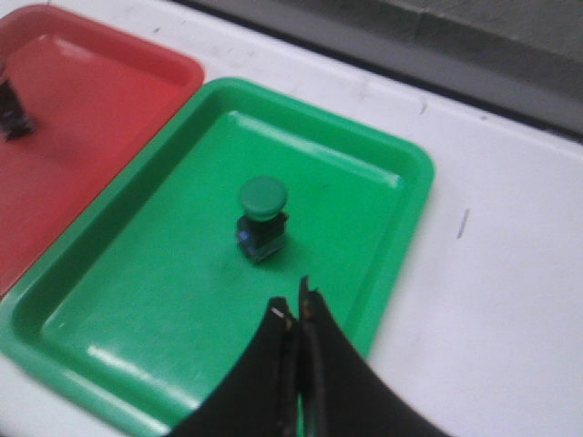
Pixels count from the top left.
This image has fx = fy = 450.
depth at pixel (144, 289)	0.369 meters
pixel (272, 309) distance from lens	0.103 meters
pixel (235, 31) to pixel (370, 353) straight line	0.437 meters
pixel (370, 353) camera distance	0.353 meters
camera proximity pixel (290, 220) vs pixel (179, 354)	pixel (179, 354)
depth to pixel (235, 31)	0.586 meters
